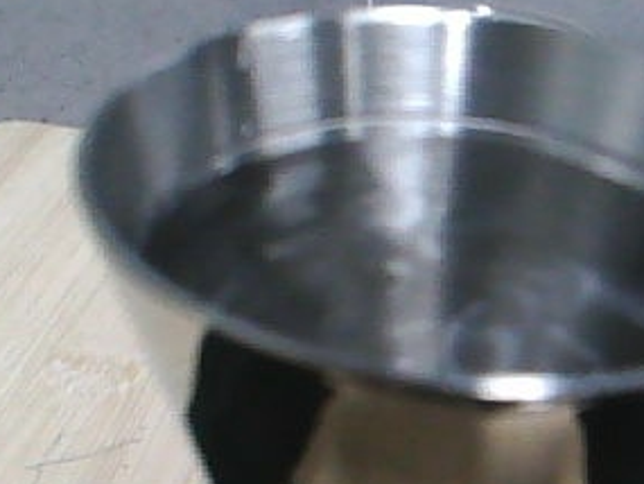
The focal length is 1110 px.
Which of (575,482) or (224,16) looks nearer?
(575,482)

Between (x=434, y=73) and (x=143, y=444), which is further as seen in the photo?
(x=143, y=444)

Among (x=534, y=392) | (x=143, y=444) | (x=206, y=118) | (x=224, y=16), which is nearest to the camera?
(x=534, y=392)

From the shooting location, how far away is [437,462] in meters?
0.063

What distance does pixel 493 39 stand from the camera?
0.092 metres

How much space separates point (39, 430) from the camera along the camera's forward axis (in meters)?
0.213

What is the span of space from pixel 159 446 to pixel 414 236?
12.8cm

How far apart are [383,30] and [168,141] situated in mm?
20

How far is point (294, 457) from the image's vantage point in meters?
0.067

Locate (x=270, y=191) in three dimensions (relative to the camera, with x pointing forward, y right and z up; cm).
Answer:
(9.2, -0.4, 0.4)

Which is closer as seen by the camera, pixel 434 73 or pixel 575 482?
pixel 575 482

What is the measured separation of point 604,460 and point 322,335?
3.1 cm

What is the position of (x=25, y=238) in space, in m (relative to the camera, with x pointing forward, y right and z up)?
(0.269, -0.069, 0.001)

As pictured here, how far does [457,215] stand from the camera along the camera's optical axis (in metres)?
0.095

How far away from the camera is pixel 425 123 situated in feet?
0.312

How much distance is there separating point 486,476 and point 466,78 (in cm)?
4.1

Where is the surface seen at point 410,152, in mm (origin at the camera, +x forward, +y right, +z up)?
(95, 8, 8)

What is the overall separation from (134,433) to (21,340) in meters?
0.039

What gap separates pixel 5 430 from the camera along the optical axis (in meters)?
0.213

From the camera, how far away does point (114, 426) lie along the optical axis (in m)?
0.215

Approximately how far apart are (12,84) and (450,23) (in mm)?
315

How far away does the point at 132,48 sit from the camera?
1.357 ft

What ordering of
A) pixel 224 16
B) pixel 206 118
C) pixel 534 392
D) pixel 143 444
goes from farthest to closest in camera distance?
1. pixel 224 16
2. pixel 143 444
3. pixel 206 118
4. pixel 534 392
